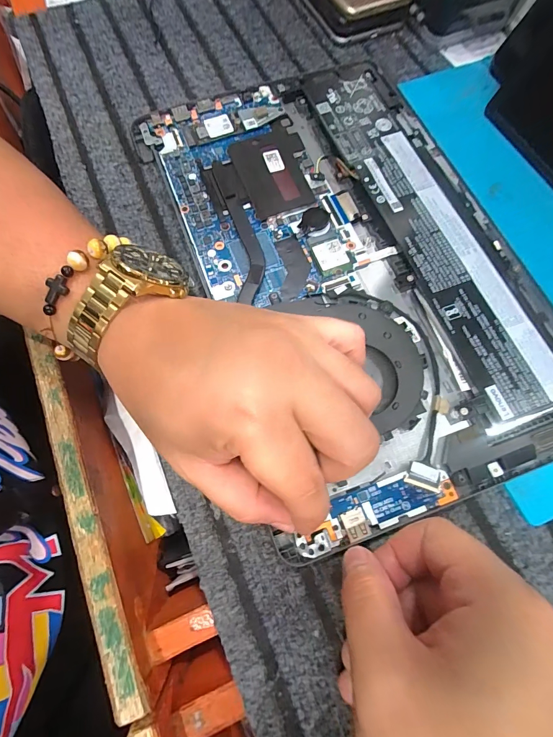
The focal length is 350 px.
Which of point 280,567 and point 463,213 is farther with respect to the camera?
point 463,213

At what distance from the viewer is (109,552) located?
19.3 cm

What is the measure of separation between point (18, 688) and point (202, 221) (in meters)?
0.324

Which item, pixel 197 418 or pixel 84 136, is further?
pixel 84 136

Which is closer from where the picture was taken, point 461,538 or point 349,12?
point 461,538

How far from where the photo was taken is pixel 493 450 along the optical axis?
0.213 meters

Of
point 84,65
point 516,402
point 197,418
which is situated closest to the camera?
point 197,418

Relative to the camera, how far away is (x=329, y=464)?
0.518 ft

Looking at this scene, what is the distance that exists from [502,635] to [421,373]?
0.138 metres

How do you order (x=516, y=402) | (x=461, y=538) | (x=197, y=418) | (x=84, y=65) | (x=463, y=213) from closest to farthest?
(x=197, y=418) → (x=461, y=538) → (x=516, y=402) → (x=463, y=213) → (x=84, y=65)

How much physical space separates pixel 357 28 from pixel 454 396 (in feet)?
1.149

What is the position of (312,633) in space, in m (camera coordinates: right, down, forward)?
(0.017, 0.142, 0.185)

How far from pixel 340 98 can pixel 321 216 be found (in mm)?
119

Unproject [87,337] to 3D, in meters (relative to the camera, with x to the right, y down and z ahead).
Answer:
(-0.096, -0.015, 0.166)

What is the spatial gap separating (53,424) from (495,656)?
0.241m

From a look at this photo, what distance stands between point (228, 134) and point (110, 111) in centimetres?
11.3

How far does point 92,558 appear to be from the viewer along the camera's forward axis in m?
0.188

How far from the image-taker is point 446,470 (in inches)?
8.24

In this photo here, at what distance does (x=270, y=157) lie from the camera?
0.273 meters

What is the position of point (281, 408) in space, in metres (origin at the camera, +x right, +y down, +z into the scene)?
(0.000, 0.016, 0.134)

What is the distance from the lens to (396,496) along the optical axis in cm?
20.3

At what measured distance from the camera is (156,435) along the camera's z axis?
0.151 meters

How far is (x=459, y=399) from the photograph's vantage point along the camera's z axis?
228 millimetres
